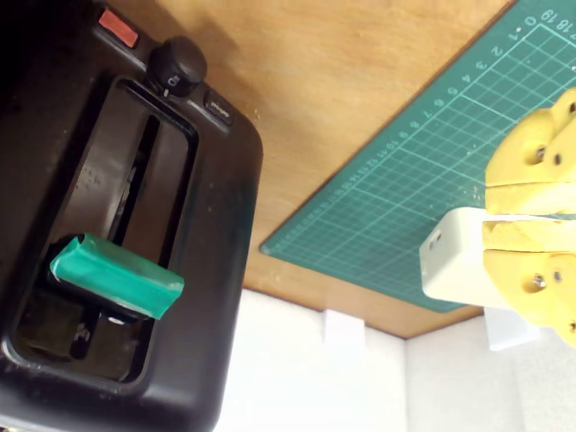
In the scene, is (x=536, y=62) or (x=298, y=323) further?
(x=298, y=323)

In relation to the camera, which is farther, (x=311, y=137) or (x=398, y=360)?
(x=398, y=360)

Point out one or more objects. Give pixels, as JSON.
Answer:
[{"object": "green knob", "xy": [116, 277]}]

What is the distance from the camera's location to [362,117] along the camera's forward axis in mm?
427

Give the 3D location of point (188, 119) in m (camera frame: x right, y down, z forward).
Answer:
(-0.073, -0.072, 0.325)

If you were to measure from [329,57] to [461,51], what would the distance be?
9.9 cm

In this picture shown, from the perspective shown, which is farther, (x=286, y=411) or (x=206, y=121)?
(x=286, y=411)

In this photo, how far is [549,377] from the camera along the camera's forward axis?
0.60 m

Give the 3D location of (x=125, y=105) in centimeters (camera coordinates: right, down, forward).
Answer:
(-10.7, -7.3, 28.9)

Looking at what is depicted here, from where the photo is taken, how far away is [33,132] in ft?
0.78

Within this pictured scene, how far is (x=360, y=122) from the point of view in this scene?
0.43m

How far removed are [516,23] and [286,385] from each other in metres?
0.57

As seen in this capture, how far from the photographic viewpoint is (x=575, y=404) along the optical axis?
56.0 cm

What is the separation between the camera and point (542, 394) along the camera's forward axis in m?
0.60

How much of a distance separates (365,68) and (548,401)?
487 millimetres

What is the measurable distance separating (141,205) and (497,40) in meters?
0.28

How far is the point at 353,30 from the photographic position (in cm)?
35.5

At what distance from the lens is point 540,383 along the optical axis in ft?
2.00
